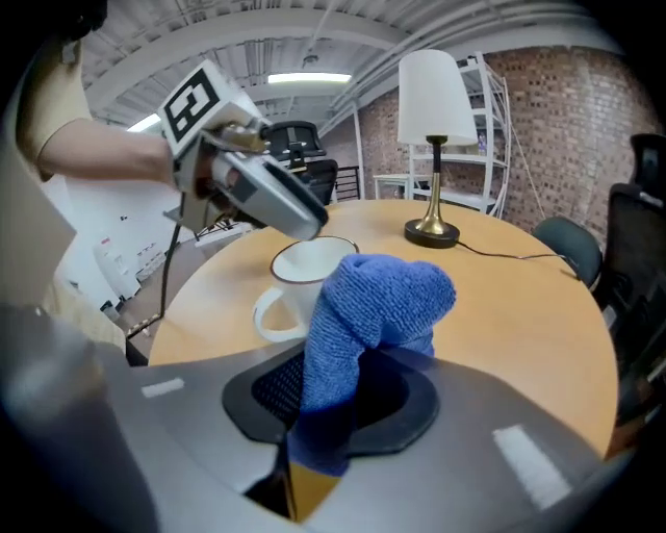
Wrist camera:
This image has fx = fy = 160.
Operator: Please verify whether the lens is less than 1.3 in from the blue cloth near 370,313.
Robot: no
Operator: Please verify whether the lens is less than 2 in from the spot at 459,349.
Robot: no
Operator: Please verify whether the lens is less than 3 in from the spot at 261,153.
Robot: no
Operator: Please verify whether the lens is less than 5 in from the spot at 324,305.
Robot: yes
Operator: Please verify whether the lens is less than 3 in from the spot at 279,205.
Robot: no
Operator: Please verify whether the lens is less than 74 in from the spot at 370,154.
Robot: no
